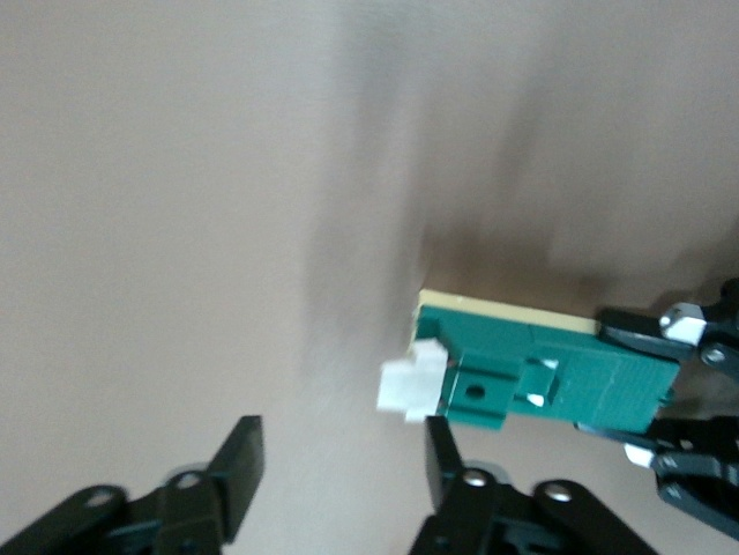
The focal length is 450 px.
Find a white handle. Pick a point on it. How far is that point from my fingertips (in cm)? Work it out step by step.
Where the fingertips would meet: pixel (343, 442), depth ≈ 16.4 cm
White handle: pixel (410, 385), depth ≈ 20.0 cm
Ahead = object depth − fingertip depth = 20.0 − 16.4 = 3.6 cm
Right of the fingertips ≈ 2.8 cm
Down from the fingertips ≈ -1.2 cm
Distance = √(ahead² + right² + down²) = √(3.6² + 2.8² + (-1.2)²) = 4.7 cm
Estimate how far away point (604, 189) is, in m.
0.20
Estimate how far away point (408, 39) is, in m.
0.18
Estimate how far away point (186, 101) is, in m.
0.20
